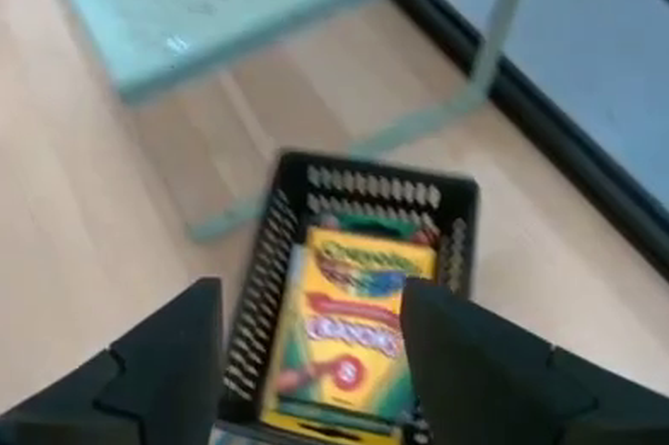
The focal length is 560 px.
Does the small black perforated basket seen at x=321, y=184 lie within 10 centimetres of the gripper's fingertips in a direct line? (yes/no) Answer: No.
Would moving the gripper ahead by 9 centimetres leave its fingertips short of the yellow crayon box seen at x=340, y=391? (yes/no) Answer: Yes.
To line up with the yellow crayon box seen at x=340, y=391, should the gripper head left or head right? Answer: Right.
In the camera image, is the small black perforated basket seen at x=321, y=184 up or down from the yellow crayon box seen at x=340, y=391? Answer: Up.
